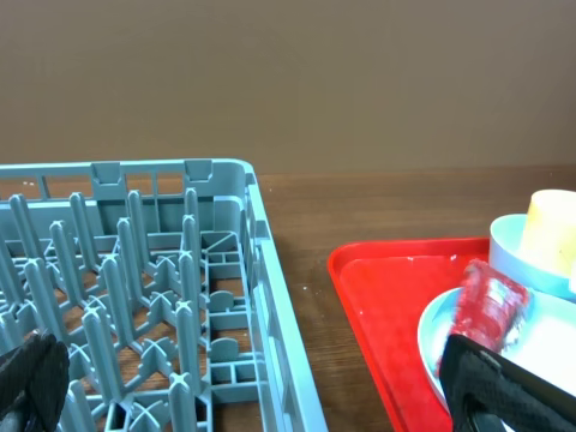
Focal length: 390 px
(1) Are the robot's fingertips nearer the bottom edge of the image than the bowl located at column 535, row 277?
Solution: Yes.
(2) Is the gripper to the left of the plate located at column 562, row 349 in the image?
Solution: Yes.
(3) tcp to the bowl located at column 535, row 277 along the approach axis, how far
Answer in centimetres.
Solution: Looking down the gripper's axis, the fingertips are behind the bowl located at column 535, row 277 by 21.4 cm.
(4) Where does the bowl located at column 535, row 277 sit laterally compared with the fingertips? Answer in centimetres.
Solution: The lateral shift required before the jaws line up with the bowl located at column 535, row 277 is 24.9 cm right.
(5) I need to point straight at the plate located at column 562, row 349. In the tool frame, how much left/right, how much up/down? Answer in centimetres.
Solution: The sideways and vertical offset from the gripper's axis to the plate located at column 562, row 349 is 25.0 cm right and 16.2 cm down.
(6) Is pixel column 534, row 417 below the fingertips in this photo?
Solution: Yes.
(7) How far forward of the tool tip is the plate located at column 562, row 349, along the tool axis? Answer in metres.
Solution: The approach-axis offset between the TCP and the plate located at column 562, row 349 is 0.164 m.
